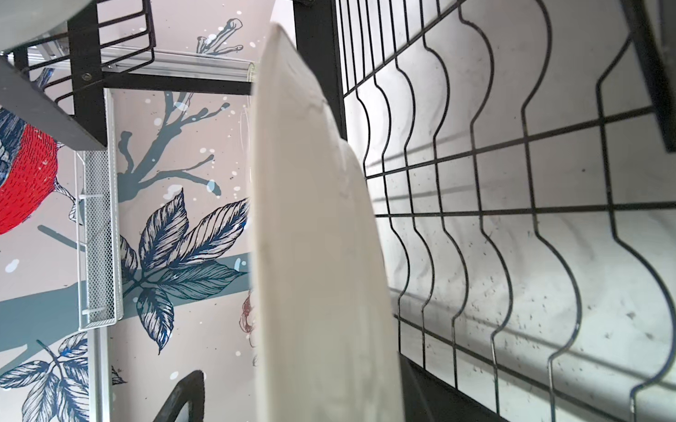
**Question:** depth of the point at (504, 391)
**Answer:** About 21.2 centimeters.

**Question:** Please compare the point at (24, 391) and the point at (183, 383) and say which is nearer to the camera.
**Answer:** The point at (183, 383), I think.

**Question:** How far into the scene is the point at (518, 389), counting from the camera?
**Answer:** 8.2 centimeters or so.

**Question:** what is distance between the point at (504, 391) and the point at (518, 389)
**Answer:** roughly 16.3 centimeters

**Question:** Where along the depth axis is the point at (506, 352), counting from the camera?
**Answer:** Roughly 21.0 centimeters from the viewpoint.

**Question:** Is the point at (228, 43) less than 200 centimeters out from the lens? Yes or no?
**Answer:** Yes

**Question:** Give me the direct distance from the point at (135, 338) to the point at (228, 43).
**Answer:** approx 65.7 centimeters

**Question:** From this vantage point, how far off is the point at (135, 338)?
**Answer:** Maybe 70.0 centimeters.

